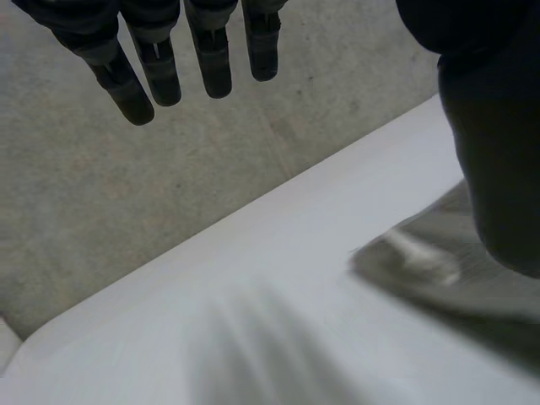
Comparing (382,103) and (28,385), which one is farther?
(382,103)

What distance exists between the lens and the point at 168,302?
0.442 m

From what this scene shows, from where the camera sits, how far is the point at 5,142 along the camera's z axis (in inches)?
20.41

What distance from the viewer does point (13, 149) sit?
52.3 cm

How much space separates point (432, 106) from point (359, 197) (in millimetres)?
396

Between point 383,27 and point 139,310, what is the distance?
748 mm

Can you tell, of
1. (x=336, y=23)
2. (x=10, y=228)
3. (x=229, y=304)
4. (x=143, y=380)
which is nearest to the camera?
(x=143, y=380)

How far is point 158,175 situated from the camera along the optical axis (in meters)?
0.609

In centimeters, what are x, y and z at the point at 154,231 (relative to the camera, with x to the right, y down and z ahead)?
(-21.8, 4.9, 62.1)

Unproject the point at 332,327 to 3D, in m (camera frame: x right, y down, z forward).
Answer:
(0.054, 0.106, 0.285)

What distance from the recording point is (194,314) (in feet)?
1.278

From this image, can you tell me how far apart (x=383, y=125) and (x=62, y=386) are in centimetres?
74.7

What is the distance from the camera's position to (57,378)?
0.390 meters

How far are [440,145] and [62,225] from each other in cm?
64.9

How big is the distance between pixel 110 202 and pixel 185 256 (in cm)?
16.6

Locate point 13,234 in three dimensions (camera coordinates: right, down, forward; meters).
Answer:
(-0.423, 0.047, 0.540)

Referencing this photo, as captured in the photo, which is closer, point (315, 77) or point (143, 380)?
point (143, 380)

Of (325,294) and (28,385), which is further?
(28,385)

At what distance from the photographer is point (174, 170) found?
2.026 ft

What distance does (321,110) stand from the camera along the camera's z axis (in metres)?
0.708

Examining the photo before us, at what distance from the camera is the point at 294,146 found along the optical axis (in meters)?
0.699

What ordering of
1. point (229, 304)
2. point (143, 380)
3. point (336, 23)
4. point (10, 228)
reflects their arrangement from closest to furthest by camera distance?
1. point (143, 380)
2. point (229, 304)
3. point (10, 228)
4. point (336, 23)

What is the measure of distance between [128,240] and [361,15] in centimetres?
66.7
